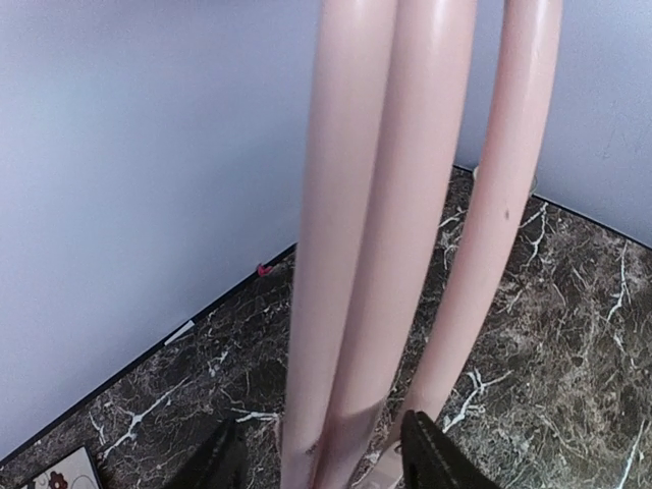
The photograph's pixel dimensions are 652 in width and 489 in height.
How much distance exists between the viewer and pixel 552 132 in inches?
21.48

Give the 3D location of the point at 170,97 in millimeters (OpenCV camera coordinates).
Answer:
(-189, -191, 395)

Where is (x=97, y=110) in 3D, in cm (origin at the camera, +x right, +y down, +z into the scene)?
(-26.4, -16.2, 34.1)

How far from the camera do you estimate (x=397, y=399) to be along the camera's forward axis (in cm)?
37.3

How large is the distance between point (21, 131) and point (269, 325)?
0.42m

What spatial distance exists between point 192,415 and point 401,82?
0.46 meters

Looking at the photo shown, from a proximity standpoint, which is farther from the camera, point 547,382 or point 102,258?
point 102,258

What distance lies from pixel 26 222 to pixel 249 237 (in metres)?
0.34

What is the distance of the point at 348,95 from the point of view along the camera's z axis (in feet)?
0.17

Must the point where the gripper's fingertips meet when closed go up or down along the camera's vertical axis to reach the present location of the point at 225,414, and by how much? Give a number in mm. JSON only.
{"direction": "down", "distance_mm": 158}

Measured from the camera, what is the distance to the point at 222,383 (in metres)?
0.43

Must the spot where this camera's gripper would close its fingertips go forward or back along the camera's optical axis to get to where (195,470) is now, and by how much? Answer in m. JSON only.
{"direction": "back", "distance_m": 0.031}

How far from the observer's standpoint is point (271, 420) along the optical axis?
38.2 centimetres

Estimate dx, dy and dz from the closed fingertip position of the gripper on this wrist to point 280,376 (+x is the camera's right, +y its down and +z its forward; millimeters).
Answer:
(-50, 114, 336)

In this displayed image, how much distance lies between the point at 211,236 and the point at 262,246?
0.10m

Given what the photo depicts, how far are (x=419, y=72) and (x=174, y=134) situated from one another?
1.437ft

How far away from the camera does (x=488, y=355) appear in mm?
383

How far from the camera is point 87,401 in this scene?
444mm

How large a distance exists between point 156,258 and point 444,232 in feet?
1.50

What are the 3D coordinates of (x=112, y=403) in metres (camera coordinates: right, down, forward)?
(-0.308, 0.237, 0.426)

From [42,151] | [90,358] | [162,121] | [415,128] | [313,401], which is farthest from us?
[90,358]

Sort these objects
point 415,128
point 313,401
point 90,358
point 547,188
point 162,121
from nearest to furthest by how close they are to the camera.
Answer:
point 415,128 → point 313,401 → point 162,121 → point 90,358 → point 547,188

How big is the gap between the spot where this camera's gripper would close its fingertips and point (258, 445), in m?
0.33

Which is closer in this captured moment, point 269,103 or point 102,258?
point 102,258

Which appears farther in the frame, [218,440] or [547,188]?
[547,188]

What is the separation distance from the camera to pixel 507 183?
64mm

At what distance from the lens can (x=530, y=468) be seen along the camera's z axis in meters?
0.27
